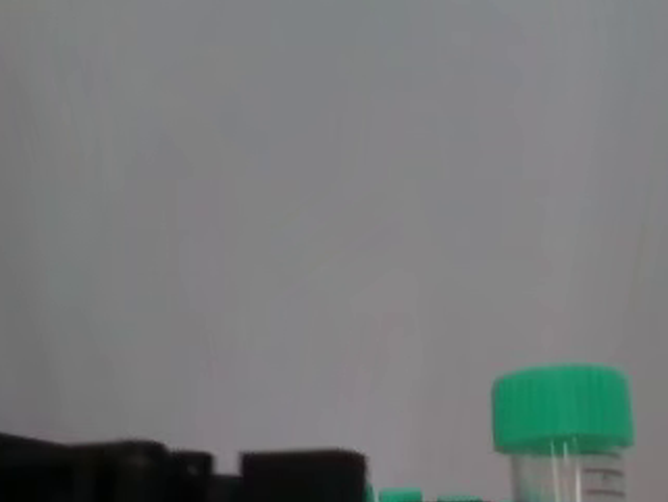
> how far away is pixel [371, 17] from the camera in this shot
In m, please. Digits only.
0.761
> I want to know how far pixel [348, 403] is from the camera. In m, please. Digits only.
0.770
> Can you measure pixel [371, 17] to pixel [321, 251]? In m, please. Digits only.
0.146
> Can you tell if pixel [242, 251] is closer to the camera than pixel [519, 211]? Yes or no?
no
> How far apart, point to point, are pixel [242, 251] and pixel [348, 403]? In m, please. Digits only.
0.141
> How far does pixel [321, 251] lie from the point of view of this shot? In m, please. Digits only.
0.792
